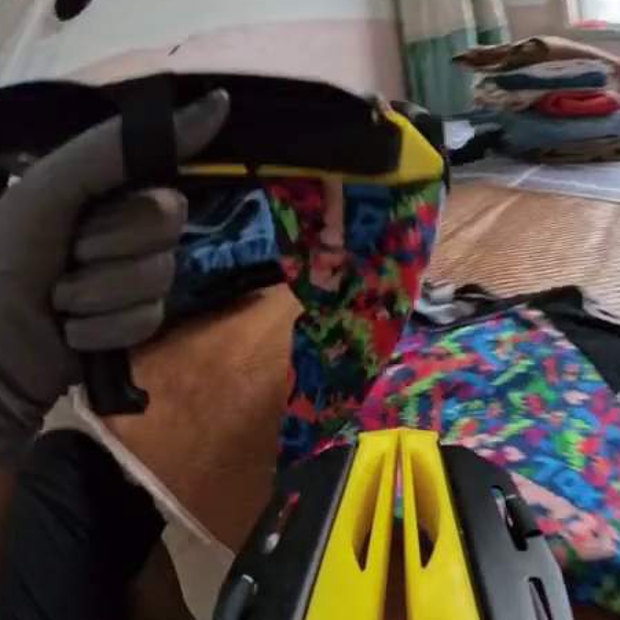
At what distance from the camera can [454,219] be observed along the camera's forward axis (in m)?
0.58

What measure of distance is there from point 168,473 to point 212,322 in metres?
0.23

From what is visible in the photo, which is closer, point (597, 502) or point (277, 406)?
point (597, 502)

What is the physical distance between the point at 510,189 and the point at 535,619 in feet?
2.44

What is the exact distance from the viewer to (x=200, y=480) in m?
0.29

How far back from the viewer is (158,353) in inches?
19.79

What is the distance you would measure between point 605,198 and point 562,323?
0.43 meters

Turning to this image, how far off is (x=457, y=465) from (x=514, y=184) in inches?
28.58

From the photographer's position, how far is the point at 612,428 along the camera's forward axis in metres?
0.18

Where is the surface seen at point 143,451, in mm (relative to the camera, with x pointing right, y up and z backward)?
(-166, -122, -349)

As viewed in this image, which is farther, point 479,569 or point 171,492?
point 171,492

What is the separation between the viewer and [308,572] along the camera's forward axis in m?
0.07

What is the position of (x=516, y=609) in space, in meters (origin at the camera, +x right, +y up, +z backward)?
(0.035, -0.051, -0.047)

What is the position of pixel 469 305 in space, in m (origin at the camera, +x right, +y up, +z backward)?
(0.146, 0.009, -0.346)

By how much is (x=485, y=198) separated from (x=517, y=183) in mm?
105

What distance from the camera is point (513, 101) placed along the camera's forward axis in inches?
29.48

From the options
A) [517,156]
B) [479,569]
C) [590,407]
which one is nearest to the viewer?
[479,569]

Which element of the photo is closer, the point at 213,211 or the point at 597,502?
the point at 597,502

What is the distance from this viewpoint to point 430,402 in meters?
0.26

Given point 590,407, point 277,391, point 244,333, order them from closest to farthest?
point 590,407 → point 277,391 → point 244,333

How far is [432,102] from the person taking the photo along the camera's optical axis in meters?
1.81

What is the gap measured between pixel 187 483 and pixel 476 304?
298mm

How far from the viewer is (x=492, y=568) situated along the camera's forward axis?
0.06 m
